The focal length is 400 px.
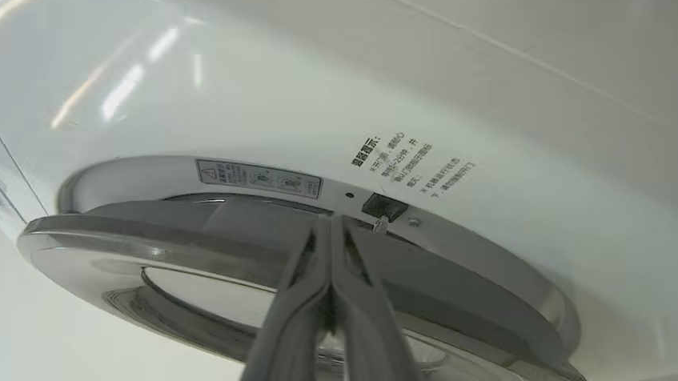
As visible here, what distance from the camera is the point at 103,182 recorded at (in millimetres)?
204

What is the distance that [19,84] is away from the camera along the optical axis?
6.60 inches

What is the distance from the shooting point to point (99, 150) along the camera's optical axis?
191 millimetres

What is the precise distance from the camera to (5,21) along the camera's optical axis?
139 mm

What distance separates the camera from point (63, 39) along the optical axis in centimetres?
13.9

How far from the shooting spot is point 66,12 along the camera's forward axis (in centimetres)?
12.9

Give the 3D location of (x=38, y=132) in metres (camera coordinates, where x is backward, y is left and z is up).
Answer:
(-0.197, 0.160, 0.031)

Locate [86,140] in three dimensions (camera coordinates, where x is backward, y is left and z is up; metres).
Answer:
(-0.188, 0.127, 0.025)

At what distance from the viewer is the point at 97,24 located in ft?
0.426

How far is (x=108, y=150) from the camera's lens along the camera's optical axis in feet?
0.609

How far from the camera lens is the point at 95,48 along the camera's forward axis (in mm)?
138
